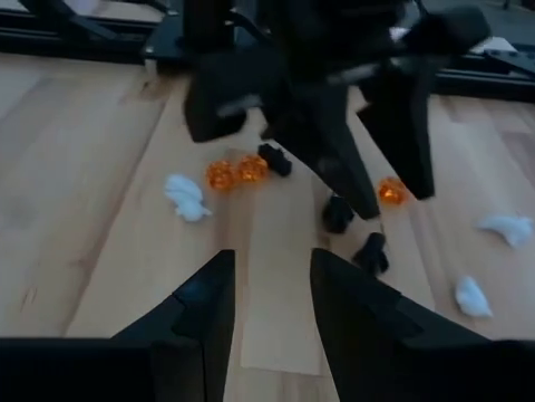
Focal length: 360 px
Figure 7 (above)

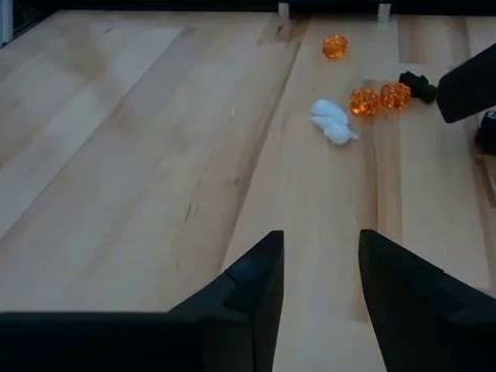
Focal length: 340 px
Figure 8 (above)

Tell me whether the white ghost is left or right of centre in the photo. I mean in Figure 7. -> right
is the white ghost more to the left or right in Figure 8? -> right
